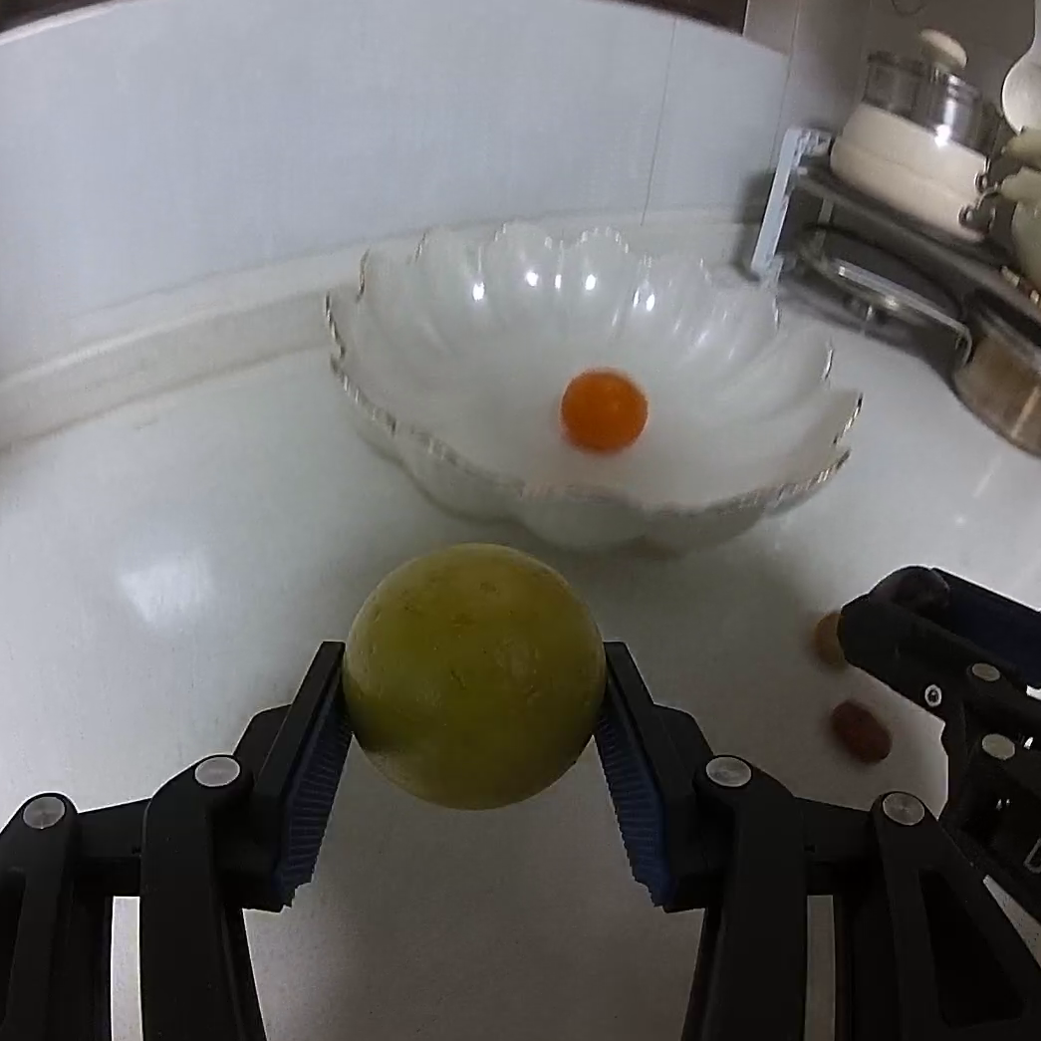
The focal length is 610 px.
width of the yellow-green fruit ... 1.7 inches
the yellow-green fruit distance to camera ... 3.5 inches
